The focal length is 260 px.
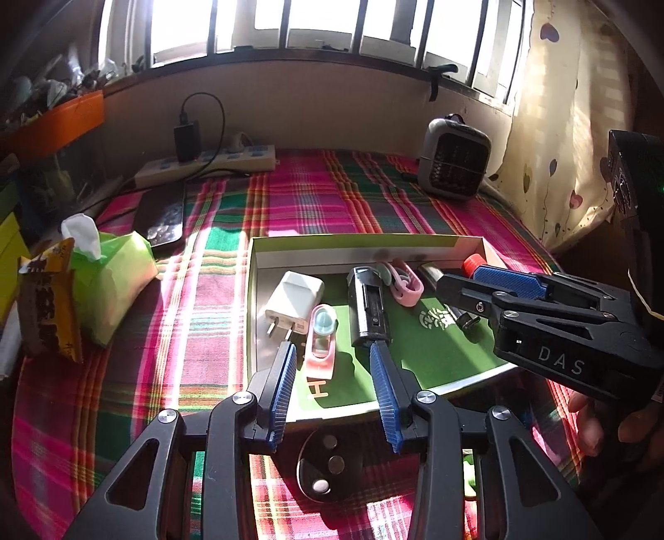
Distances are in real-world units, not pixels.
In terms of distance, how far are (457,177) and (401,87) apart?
0.773 ft

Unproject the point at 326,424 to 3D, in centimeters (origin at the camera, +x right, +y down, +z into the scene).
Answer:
(-0.2, 7.6, 12.1)

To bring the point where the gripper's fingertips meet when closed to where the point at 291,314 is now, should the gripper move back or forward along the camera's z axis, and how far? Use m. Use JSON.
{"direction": "forward", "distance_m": 0.040}

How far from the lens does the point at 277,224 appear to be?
0.906ft

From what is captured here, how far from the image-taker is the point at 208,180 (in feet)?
1.135

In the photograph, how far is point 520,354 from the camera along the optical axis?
0.079m

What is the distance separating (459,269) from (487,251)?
3.8 cm

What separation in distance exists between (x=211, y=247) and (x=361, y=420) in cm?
20.8

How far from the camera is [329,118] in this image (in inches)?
16.96

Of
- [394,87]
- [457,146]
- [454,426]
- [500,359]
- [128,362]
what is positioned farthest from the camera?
[394,87]

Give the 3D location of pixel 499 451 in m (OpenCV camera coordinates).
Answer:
(0.047, 0.047, 0.048)

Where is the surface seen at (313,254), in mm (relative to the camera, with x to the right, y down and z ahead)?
(-15, -24, 222)

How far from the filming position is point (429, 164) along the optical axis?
352mm

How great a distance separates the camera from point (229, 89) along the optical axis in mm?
347

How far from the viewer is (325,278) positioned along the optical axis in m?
0.224

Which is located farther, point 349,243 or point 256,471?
point 349,243

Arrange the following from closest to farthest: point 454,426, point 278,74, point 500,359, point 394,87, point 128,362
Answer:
point 454,426 < point 128,362 < point 500,359 < point 278,74 < point 394,87

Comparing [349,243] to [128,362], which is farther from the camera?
[349,243]

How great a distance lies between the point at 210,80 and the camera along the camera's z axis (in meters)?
0.323

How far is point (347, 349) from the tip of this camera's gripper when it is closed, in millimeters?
51

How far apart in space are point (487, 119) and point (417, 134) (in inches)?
8.11

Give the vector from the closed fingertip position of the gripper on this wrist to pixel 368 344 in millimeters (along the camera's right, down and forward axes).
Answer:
(26, 8, 41)

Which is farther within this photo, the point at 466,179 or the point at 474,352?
the point at 466,179

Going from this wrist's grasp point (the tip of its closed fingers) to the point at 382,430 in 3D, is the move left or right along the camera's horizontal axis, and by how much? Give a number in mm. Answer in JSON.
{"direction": "right", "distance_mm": 33}

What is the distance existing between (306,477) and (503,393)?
0.538 feet

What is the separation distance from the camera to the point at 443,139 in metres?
0.320

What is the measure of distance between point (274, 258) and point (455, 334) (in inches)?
6.64
